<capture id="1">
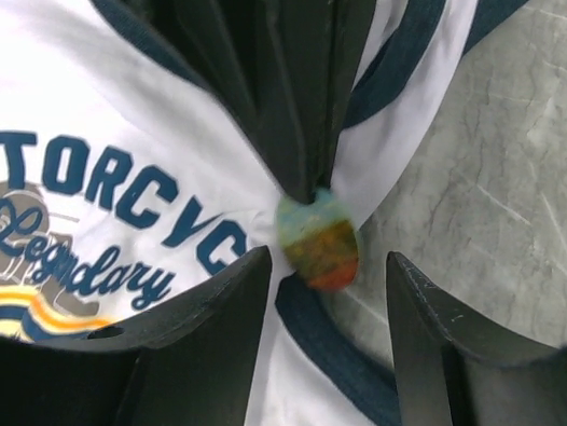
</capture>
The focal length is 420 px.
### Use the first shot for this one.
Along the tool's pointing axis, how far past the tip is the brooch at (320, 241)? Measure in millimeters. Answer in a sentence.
Ignoring sideways offset, the brooch at (320, 241) is ahead of the fingertips along the tool axis by 11 mm.

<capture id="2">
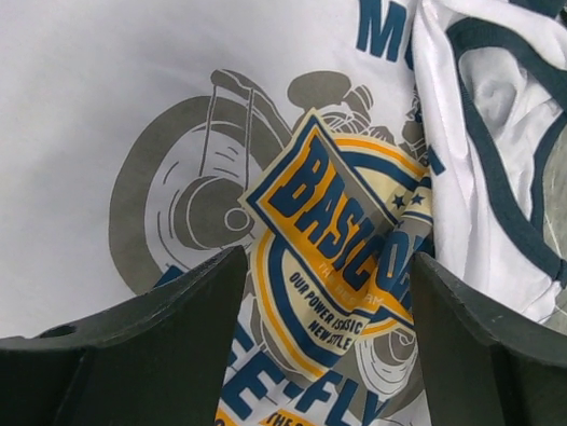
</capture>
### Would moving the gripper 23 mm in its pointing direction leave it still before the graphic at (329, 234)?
yes

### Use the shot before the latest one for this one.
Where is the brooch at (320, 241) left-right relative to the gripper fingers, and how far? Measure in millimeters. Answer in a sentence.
With respect to the gripper tips, the lateral displacement of the brooch at (320, 241) is 3 mm left.

